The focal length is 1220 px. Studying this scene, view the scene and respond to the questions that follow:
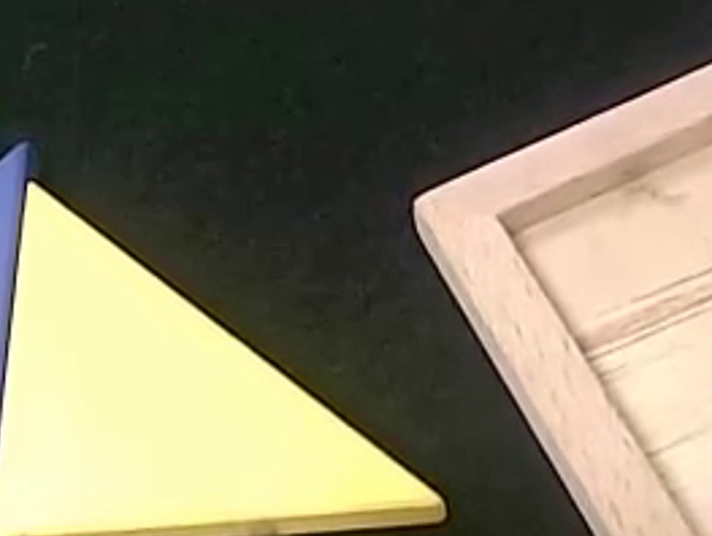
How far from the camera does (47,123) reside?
224 mm

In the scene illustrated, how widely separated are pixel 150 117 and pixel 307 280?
47mm

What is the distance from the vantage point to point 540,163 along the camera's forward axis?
0.637 feet

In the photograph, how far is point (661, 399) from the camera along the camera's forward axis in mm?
175

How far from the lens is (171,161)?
0.214 m

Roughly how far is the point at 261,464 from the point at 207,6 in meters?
0.099

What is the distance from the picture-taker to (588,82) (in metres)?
0.209

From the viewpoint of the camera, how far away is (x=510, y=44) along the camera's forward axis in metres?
0.216

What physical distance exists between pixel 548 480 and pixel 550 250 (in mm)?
37

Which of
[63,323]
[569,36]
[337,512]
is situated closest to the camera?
[337,512]

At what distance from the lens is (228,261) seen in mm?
201

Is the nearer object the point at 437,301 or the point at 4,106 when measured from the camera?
the point at 437,301

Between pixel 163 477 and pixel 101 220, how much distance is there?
0.055m

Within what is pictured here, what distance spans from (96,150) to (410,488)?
0.090 m

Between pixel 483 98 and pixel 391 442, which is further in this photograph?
pixel 483 98

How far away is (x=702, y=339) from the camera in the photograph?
0.179 meters

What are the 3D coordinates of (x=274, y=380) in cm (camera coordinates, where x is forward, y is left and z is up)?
(17.9, 1.2, -1.7)

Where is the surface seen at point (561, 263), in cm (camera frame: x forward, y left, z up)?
(18.8, -3.1, 0.0)

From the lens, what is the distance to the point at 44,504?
174 millimetres

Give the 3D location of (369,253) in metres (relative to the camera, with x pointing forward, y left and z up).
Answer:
(0.197, -0.002, 0.002)

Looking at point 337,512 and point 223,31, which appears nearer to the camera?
point 337,512

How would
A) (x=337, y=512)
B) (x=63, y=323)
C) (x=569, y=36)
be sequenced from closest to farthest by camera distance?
(x=337, y=512), (x=63, y=323), (x=569, y=36)
